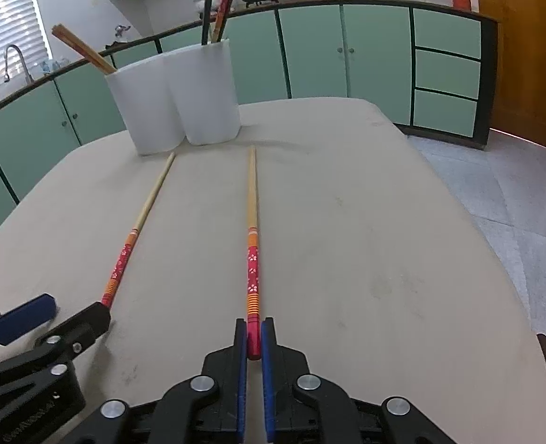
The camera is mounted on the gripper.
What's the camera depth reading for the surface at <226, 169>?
It's roughly 10.8 inches from the lens.
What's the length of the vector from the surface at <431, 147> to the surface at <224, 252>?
I get 61.0 inches.
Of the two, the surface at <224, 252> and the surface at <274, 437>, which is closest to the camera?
That would be the surface at <274, 437>.
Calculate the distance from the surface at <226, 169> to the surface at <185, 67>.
Around 5.0 inches.
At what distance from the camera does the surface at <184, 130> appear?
About 13.3 inches from the camera.
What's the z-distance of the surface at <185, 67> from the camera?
It's roughly 10.7 inches from the lens.
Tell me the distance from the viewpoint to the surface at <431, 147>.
Its depth is about 53.9 inches.
